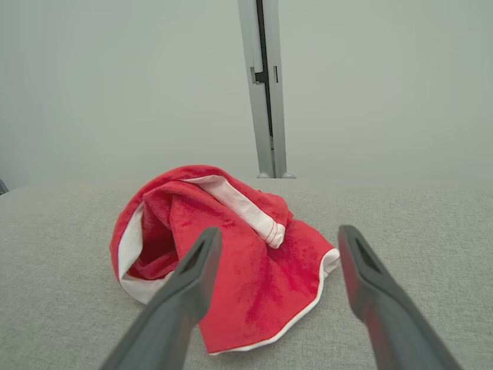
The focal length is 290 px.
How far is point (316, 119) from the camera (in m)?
0.689
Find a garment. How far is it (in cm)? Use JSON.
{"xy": [278, 262], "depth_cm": 26.7}
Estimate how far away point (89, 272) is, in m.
0.303
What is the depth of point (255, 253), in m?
0.238
